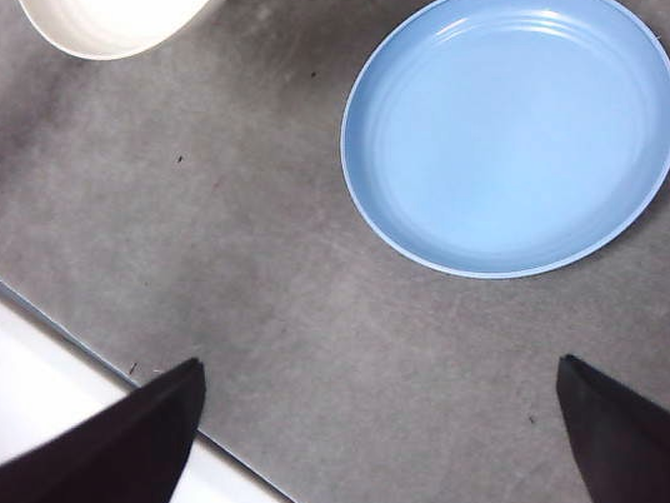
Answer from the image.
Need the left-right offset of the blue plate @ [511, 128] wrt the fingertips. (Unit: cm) Right 8.2 centimetres.
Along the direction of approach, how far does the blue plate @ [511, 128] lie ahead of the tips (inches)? ~10.0 inches.
